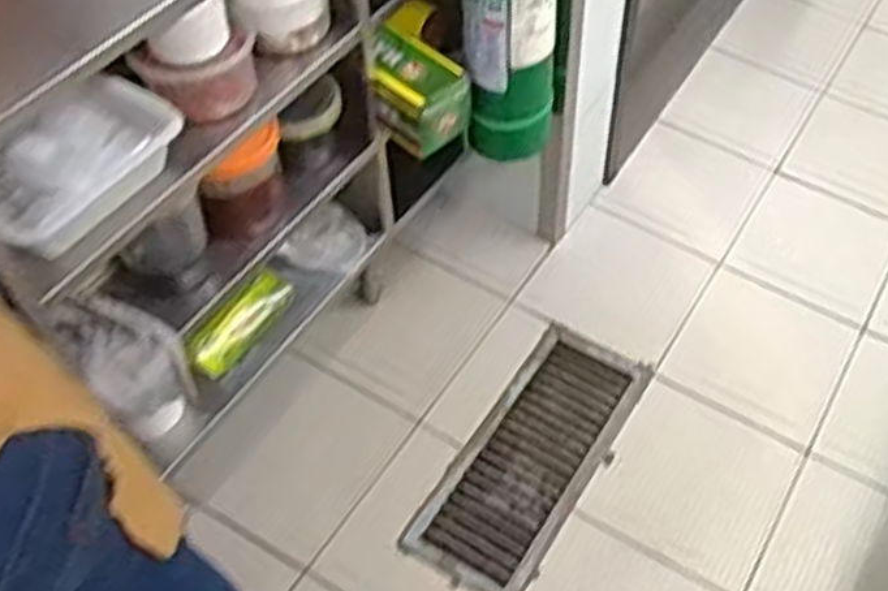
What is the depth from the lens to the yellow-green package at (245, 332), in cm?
154.9
